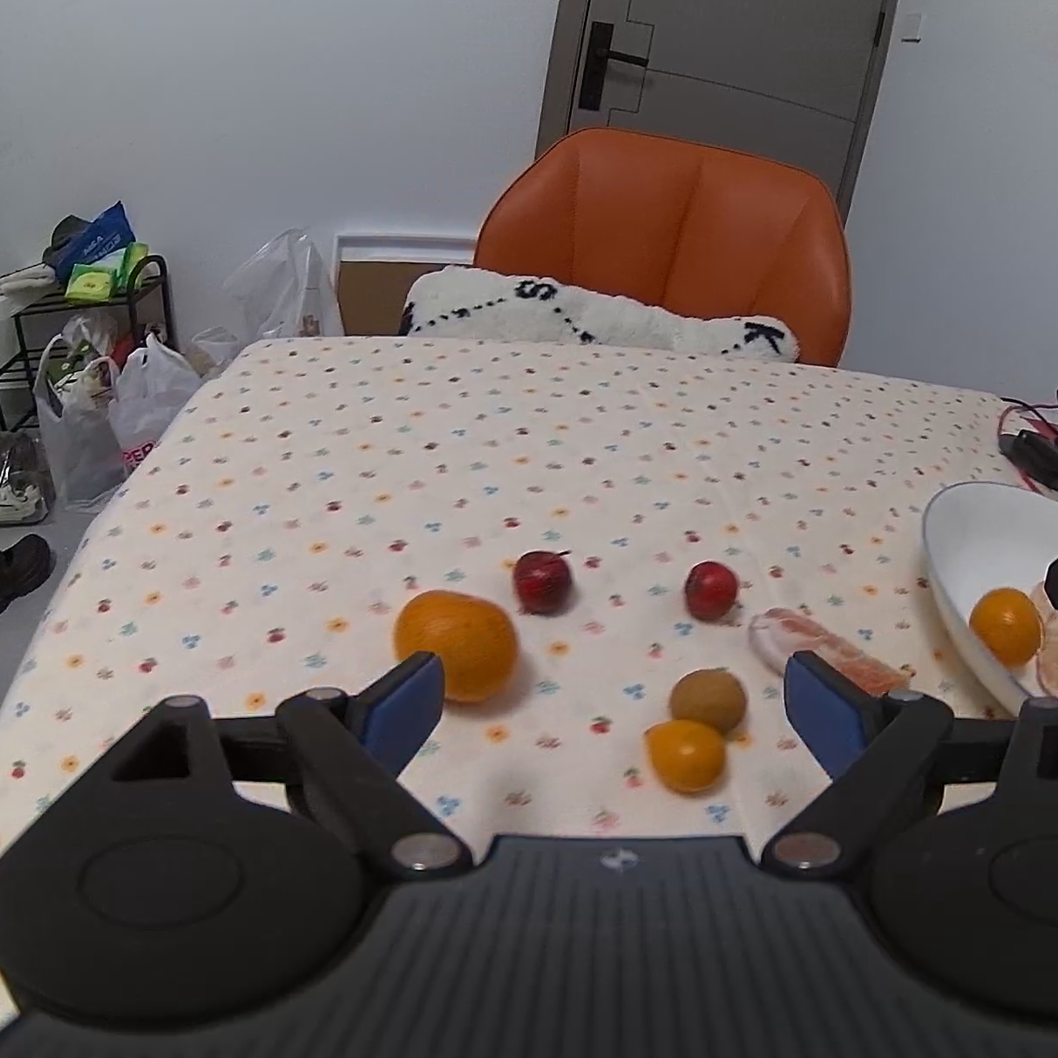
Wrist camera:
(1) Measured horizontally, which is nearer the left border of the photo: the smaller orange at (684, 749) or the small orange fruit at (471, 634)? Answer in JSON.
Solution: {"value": "the small orange fruit"}
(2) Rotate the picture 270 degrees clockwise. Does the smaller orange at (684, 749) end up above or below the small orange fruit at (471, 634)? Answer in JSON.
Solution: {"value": "above"}
